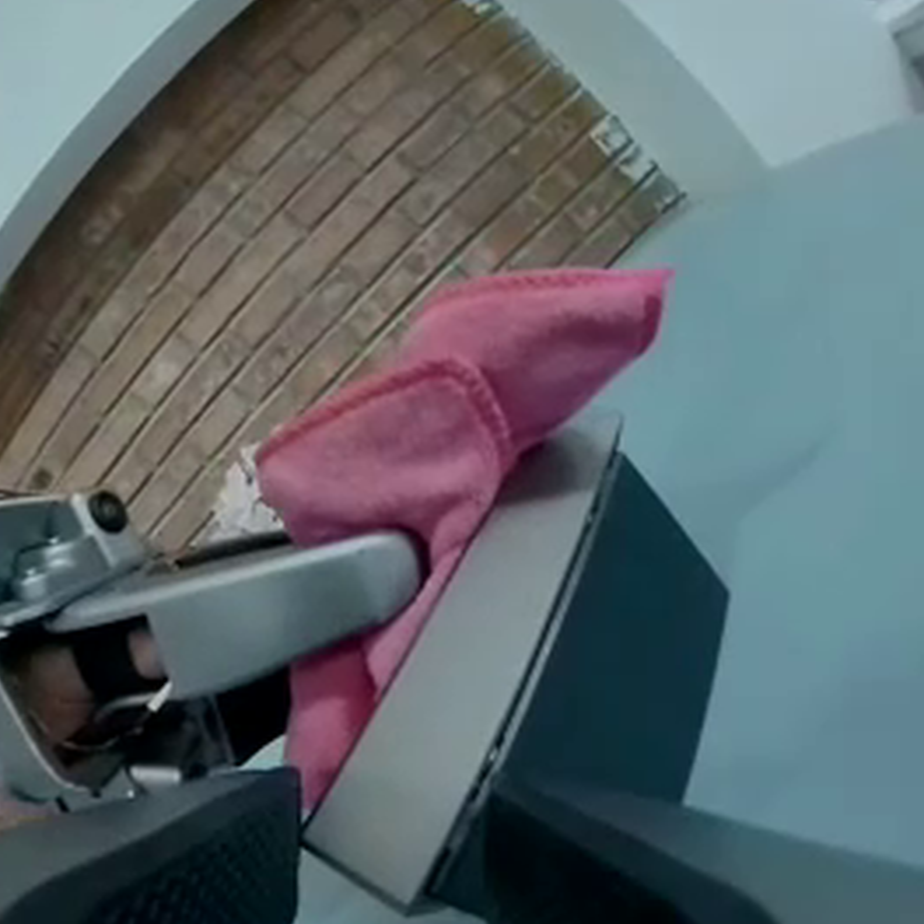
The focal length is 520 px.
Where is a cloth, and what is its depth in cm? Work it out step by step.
Location: (414, 449)
Opposite edges: (309, 413), (473, 532)
Span in pixels = √((473 - 309)² + (532 - 413)²) = 203 px
True span ≈ 5.5 cm
Distance from the camera = focal length × true span / span in pixels = 520 × 5.5 / 203 = 14.1 cm
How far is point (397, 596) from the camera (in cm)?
13.7
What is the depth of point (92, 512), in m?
0.17
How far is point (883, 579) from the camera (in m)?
0.13
